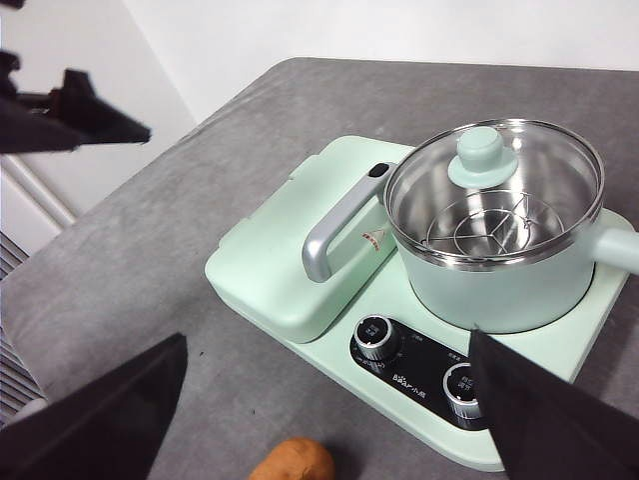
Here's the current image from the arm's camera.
Tell me the distance from the viewpoint to the steel rack @ [494, 235]. [centimeters] Leave out the unit.
37.7
what depth is point [106, 246] at
[centimeters] Leave out the unit.
76.8
Compute the depth of point [226, 437] in camera coordinates. [centimeters] Leave out the unit.
43.9
Estimate the camera's range to point [621, 275]. [centimeters] Leave out the unit.
35.9
